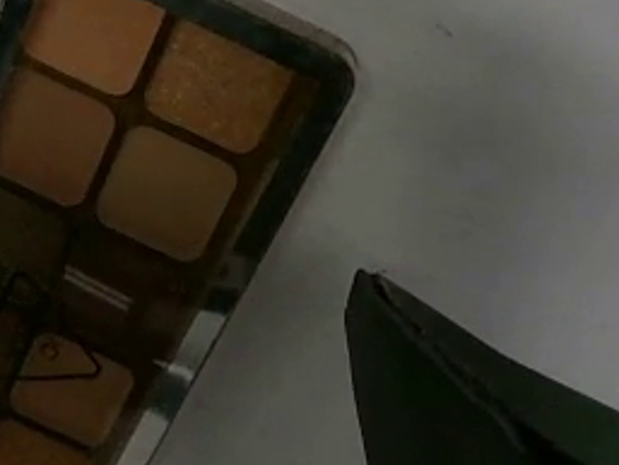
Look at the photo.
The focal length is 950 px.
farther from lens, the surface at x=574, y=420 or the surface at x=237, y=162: The surface at x=237, y=162
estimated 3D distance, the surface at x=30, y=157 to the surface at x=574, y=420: 9.1cm
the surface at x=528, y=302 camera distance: 16.1cm
